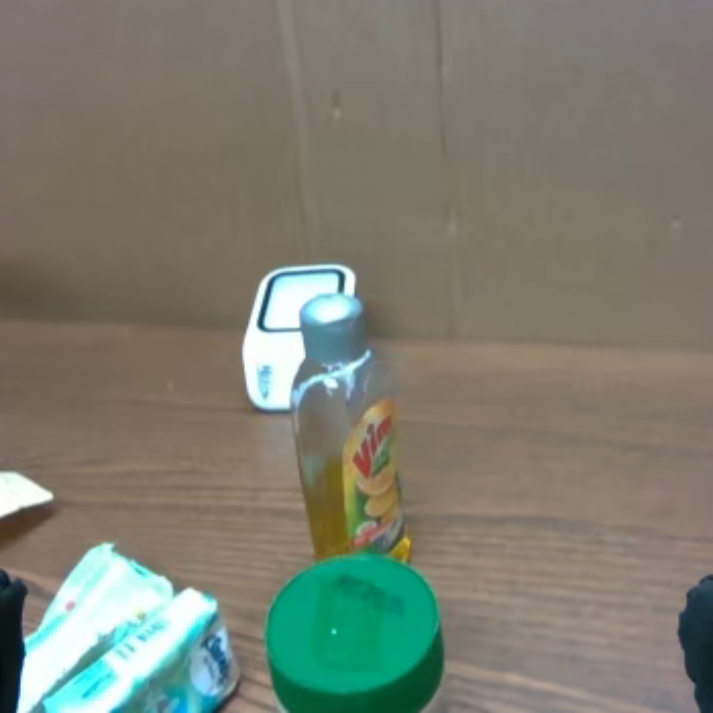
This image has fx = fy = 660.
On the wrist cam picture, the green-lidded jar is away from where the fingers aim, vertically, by 115 millimetres down.
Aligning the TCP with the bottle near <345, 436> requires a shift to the left.
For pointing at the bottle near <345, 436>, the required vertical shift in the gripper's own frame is down.
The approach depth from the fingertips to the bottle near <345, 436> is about 205 millimetres.
